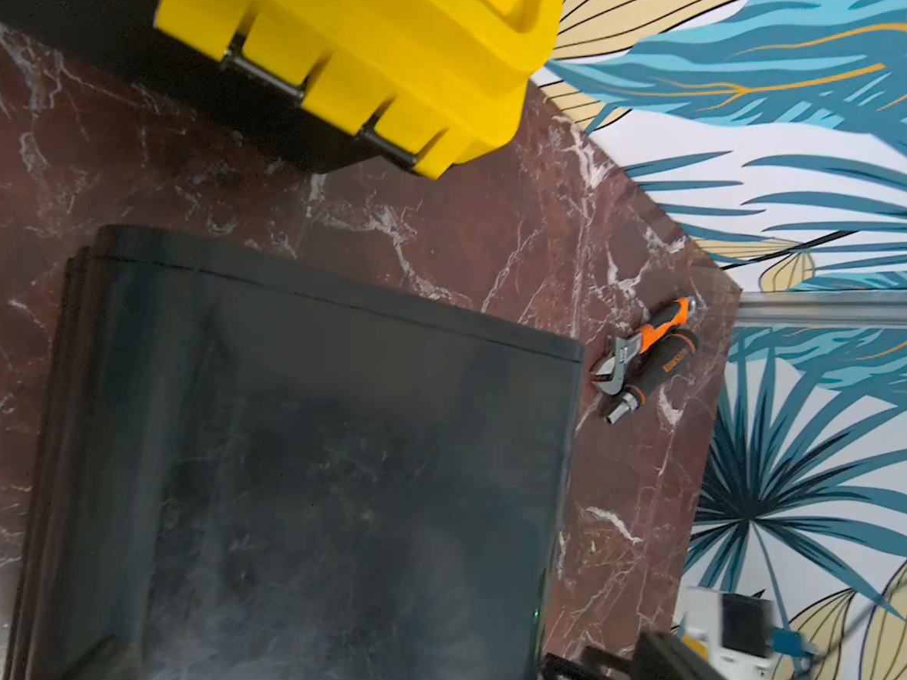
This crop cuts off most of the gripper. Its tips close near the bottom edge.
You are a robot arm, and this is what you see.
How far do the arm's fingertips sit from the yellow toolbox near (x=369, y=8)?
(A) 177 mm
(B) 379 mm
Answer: (A)
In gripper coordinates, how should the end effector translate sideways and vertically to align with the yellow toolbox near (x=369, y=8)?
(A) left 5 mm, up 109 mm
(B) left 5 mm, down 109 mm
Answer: (A)
